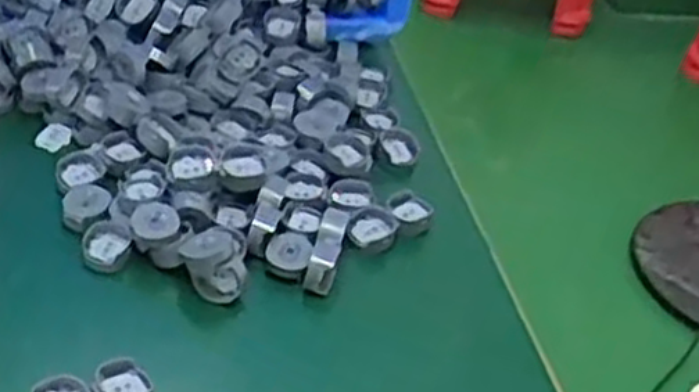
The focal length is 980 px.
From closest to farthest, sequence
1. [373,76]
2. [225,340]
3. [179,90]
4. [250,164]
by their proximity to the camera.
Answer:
[225,340]
[250,164]
[179,90]
[373,76]

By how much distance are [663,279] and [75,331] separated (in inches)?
54.70

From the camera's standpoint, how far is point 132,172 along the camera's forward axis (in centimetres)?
57.1

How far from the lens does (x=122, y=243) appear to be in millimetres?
523

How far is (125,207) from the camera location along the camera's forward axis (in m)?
0.532

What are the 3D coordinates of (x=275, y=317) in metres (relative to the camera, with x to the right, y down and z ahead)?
(-0.040, 0.064, 0.516)

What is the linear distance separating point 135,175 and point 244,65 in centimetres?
11.0

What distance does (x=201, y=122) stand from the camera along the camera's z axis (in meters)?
0.613

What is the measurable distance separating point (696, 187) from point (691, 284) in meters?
0.506

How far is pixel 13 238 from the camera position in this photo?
518 mm

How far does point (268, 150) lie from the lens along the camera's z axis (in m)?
0.611

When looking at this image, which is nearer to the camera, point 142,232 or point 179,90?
point 142,232

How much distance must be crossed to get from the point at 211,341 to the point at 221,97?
18.9 cm

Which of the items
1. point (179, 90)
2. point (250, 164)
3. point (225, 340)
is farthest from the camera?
point (179, 90)

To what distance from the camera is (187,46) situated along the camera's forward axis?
63.5 cm

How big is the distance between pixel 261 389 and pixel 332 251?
0.096 meters

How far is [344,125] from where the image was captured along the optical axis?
64.2 cm

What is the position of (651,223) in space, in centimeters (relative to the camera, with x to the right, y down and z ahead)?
(52.0, 5.0, 179.1)

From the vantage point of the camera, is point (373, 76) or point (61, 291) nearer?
point (61, 291)

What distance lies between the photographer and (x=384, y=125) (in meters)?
0.656

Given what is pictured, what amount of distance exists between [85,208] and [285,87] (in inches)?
6.83

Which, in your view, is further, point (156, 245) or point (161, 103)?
point (161, 103)

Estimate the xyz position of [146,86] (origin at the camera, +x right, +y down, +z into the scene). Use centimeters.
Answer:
(-13.0, -7.0, 61.9)
